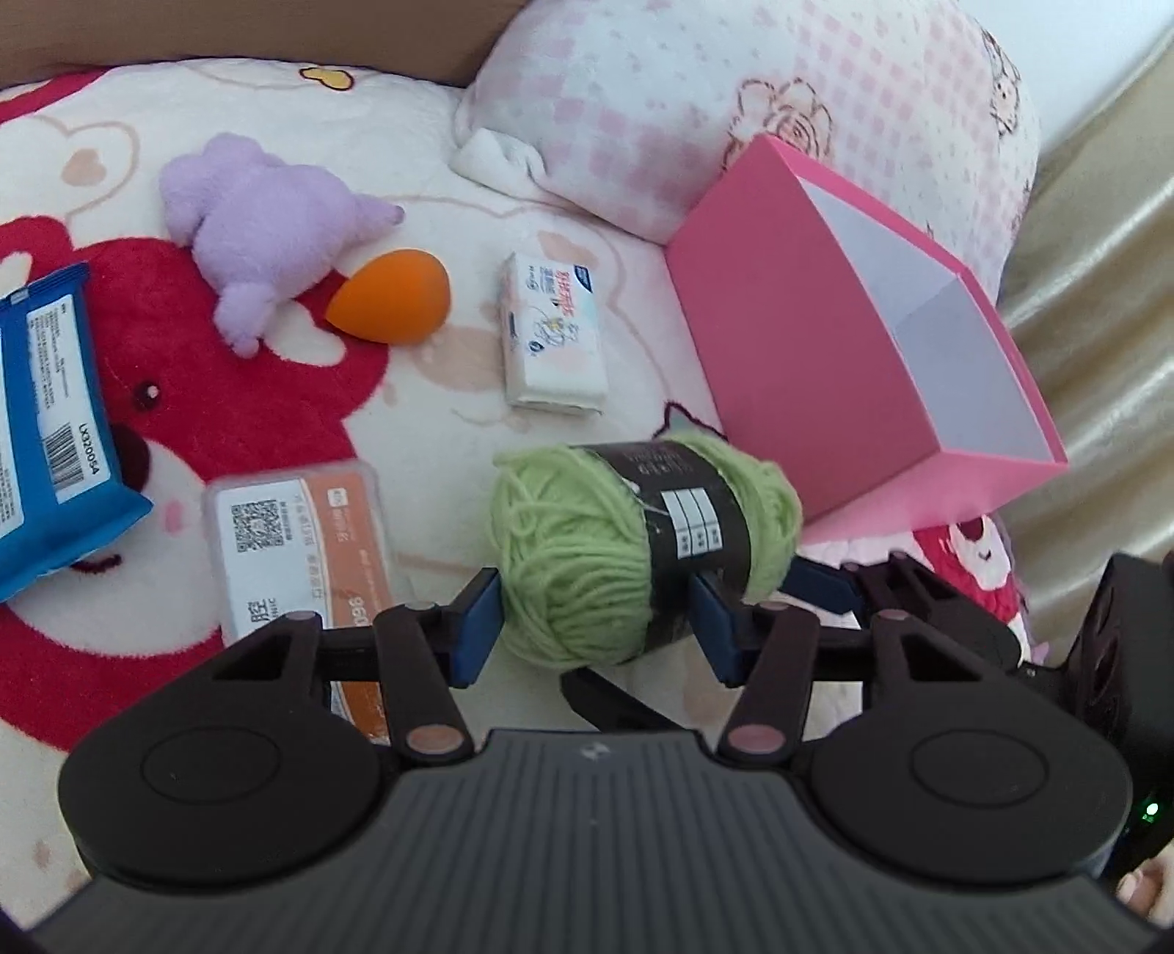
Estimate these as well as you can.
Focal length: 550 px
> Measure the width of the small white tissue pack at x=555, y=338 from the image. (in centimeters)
4.7 cm
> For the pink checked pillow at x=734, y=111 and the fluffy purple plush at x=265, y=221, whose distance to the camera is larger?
the pink checked pillow
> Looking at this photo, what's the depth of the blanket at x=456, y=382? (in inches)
9.1 in
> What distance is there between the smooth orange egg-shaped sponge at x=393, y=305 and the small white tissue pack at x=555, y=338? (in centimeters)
7.4 cm
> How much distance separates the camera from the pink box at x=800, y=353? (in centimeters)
24.3 cm
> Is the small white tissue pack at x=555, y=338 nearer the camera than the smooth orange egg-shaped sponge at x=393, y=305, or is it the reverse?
the smooth orange egg-shaped sponge
